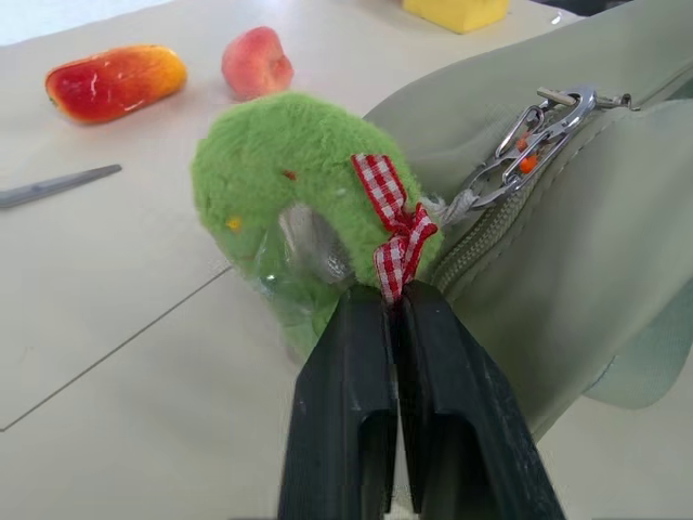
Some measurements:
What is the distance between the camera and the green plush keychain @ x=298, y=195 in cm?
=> 9.4 centimetres.
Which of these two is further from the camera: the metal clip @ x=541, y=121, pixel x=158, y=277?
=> Pixel x=158, y=277.
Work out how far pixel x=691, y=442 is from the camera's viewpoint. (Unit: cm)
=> 19.8 centimetres.
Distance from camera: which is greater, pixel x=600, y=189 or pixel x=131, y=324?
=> Pixel x=131, y=324.
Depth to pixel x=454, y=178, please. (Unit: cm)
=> 10.6 centimetres.
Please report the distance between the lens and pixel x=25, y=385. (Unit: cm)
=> 20.2 centimetres.
